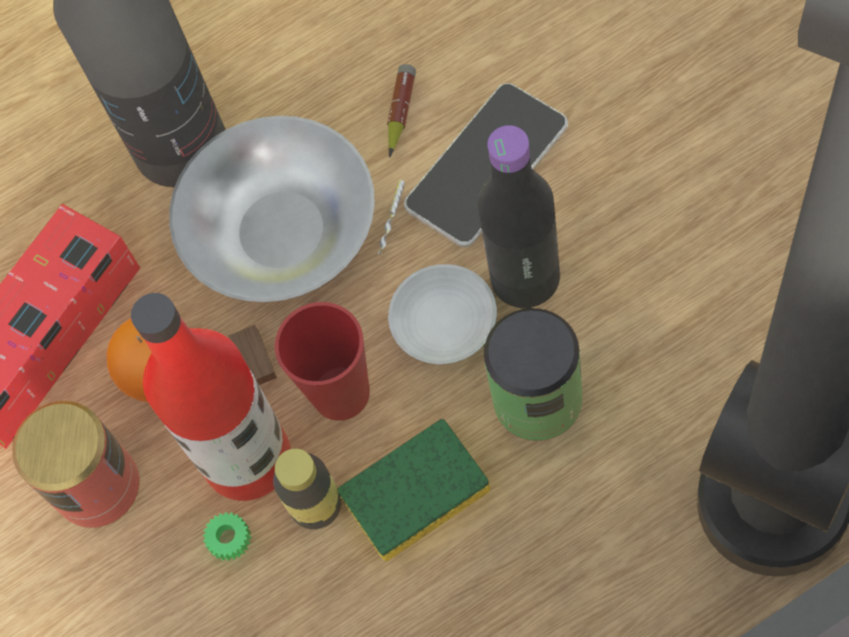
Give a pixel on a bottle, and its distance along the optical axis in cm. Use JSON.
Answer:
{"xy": [209, 401], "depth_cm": 117.7}

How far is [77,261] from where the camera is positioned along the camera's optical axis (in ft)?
4.564

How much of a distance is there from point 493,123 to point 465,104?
3.7cm

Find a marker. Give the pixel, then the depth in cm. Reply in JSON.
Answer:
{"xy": [400, 103], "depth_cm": 147.4}

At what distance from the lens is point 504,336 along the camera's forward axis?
50.04 inches

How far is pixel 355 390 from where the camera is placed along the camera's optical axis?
1.320m

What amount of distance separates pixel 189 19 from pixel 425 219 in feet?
1.055

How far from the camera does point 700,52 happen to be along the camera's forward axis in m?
1.480

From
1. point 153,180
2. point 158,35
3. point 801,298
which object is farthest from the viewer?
point 153,180

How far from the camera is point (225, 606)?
1324mm

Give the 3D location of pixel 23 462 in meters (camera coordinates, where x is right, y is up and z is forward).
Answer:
(-0.311, -0.111, 1.274)

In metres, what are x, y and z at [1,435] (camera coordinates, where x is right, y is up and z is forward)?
(-0.356, -0.099, 1.381)

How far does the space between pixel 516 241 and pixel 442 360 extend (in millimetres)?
141

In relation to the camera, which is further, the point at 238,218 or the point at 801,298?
the point at 238,218

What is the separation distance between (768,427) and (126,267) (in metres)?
0.603

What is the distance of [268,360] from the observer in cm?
139.1

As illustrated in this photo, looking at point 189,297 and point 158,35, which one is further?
point 189,297

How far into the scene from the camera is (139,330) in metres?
1.094

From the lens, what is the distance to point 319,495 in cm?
128.1
